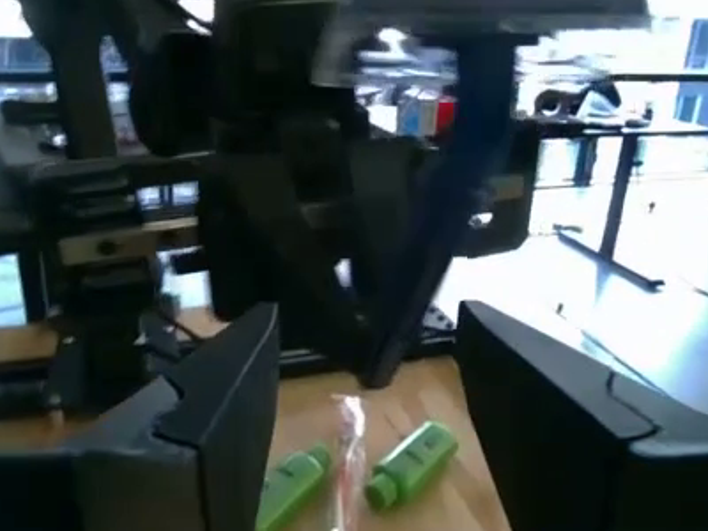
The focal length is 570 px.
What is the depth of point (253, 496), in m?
0.084
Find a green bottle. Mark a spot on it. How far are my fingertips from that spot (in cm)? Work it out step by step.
Where the fingertips would meet: at (378, 319), depth: about 10.9 cm
Green bottle: at (415, 461), depth: about 46.7 cm
Ahead = object depth - fingertip depth = 46.7 - 10.9 = 35.8 cm
Right of the fingertips: about 6.4 cm
Down from the fingertips: about 17.7 cm
Straight-line distance = sqrt(ahead^2 + right^2 + down^2) = sqrt(35.8^2 + 6.4^2 + 17.7^2) = 40.4 cm
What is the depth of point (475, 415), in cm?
9.6
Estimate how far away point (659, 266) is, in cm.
312.0
